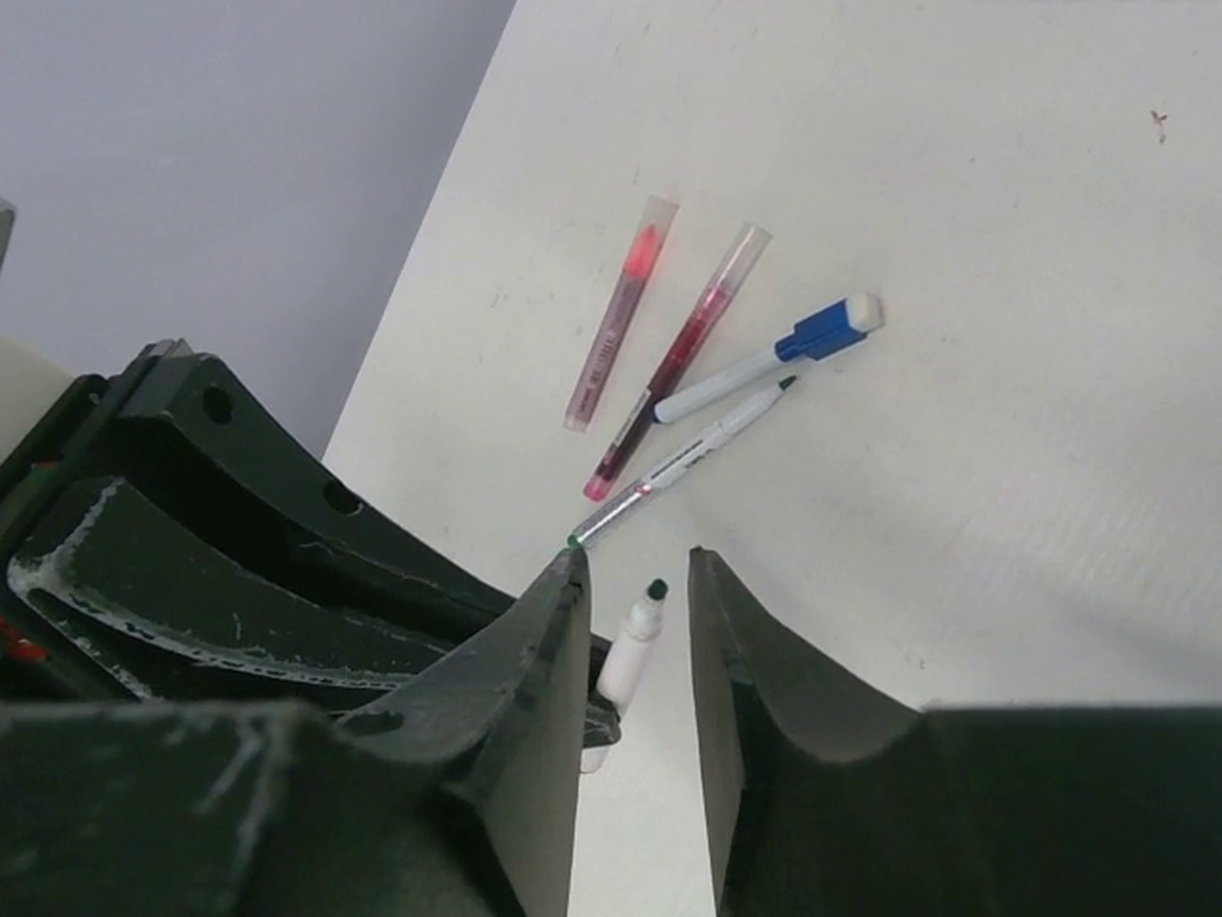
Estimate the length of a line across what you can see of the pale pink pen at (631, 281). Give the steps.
True size ≈ 12.0 cm
Edge pixels: (573, 428), (664, 199)
Size in pixels = √((664 - 573)² + (428 - 199)²) = 246 px
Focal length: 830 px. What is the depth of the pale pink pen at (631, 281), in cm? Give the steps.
Depth = focal length × true size / size in pixels = 830 × 12.0 / 246 = 40.5 cm
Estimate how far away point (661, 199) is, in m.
0.404
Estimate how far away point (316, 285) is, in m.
0.684
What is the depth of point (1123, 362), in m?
0.230
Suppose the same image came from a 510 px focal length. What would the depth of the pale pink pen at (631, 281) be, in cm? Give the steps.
Depth = focal length × true size / size in pixels = 510 × 12.0 / 246 = 24.9 cm
